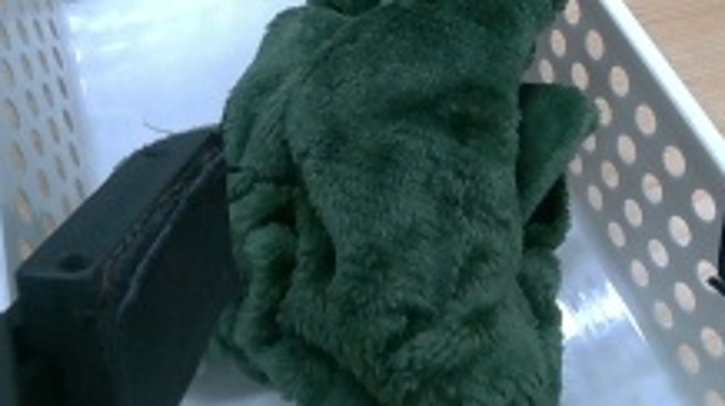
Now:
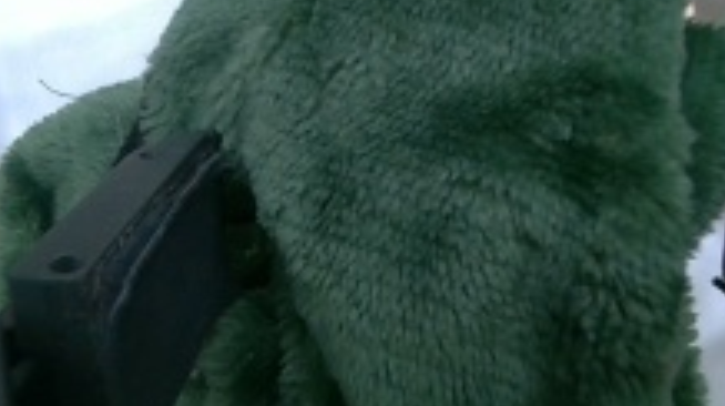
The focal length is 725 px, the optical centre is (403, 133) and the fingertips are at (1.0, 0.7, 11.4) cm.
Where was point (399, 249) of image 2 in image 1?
[368, 163]
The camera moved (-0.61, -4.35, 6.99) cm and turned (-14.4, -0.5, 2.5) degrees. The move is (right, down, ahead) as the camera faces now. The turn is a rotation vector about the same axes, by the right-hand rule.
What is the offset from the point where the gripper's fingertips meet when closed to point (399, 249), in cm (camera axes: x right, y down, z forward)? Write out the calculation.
In image 1: (368, 163)
Lens distortion: small
Without the rotation = (368, 163) rotated by (14.4, 0.5, -2.5) degrees = (371, -20)
Disparity in y = -20 - 249 = -269 px
Pixels from centre = -20 - 133 = -153 px
Depth = (focal length * move down - pixels from centre * move ahead) / disparity = (725 * (-4.35) - (-153) * 6.99) / (-269) = (-3153.75 - (-1069.47)) / (-269) = -2084.28 / (-269) = 7.7 cm
Right of the camera = (x - centre x) * depth / focal length = (399 - 403) * 7.7 / 725 = 0.0 cm
Down from the camera = (y - centre y) * depth / focal length = (249 - 133) * 7.7 / 725 = 1.2 cm
Offset = (right, down, depth) - fingertips = (0.0, 1.2, 7.7) - (1.0, 0.7, 11.4) = (-1.0, 0.5, -3.7) cm
Between the fingers? maybe
